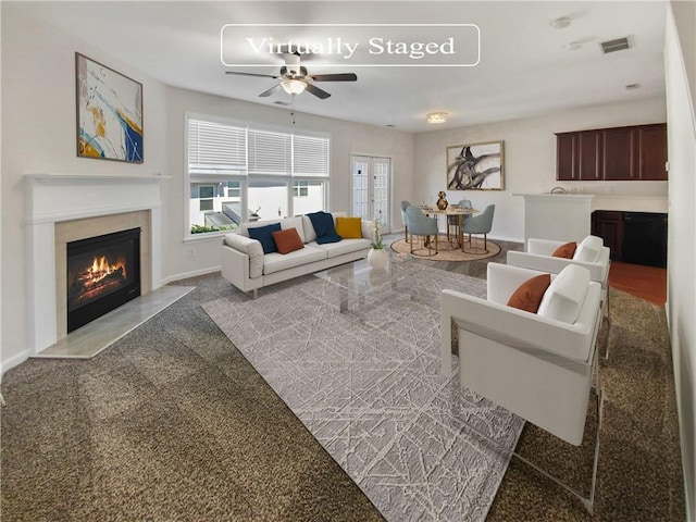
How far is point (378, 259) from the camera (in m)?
4.059
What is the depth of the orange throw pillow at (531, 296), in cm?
192.3
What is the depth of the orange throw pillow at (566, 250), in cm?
317.5
